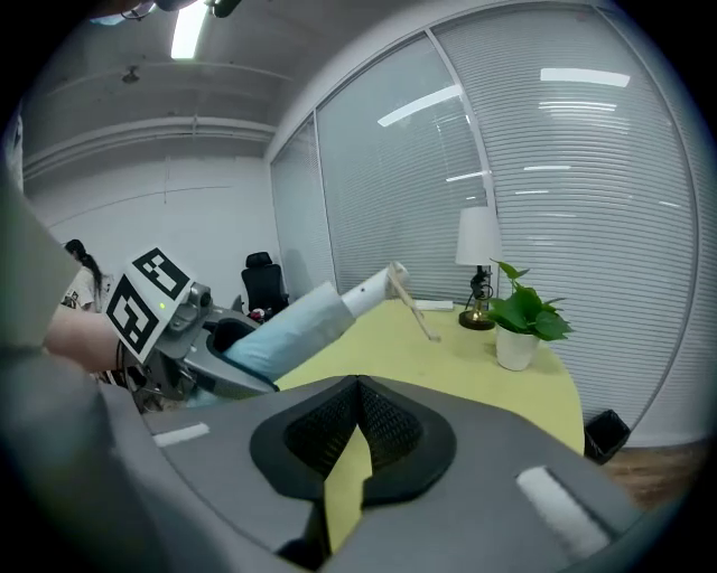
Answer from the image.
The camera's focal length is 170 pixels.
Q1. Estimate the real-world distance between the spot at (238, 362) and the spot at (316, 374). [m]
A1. 0.273 m.

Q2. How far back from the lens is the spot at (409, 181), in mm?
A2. 770 mm.

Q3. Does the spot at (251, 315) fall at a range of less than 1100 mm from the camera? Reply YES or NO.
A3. NO.

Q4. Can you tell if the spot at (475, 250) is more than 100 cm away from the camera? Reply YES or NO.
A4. NO.

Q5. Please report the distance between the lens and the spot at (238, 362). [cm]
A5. 13.6 cm.

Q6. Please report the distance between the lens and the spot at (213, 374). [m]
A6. 0.104 m.

